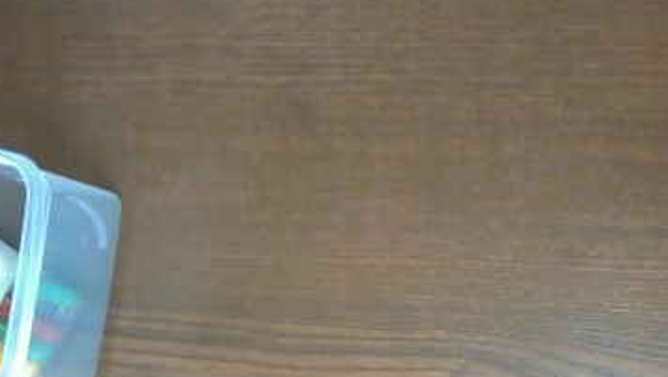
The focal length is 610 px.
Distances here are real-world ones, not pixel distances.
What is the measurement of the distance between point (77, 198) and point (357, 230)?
0.519 ft

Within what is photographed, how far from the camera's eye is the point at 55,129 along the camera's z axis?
0.415 meters

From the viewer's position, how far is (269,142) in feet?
1.279

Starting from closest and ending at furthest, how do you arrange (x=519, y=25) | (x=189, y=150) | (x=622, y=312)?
(x=622, y=312)
(x=519, y=25)
(x=189, y=150)

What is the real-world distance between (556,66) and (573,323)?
6.22 inches

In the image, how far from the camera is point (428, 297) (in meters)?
0.363

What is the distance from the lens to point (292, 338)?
1.231 feet

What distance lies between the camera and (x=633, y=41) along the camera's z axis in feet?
1.171

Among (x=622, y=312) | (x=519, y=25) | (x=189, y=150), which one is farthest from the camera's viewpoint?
(x=189, y=150)

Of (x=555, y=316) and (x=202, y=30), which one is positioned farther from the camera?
(x=202, y=30)

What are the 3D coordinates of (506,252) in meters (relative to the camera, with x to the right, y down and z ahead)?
(0.106, 0.039, 0.358)

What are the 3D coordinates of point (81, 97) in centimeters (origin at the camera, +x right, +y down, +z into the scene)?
(-15.9, -5.7, 41.4)

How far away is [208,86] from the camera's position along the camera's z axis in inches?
15.77

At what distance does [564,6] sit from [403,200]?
0.511 ft

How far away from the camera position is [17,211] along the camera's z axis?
1.355 ft

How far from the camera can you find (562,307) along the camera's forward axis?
348 mm

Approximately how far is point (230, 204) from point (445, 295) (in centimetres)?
14.5

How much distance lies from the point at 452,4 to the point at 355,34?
6.3 centimetres

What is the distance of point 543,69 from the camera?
36.5cm

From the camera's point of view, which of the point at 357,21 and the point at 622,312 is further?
the point at 357,21

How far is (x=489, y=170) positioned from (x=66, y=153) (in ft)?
0.881

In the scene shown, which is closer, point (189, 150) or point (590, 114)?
point (590, 114)

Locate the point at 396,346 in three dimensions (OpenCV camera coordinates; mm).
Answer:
(39, 97, 364)
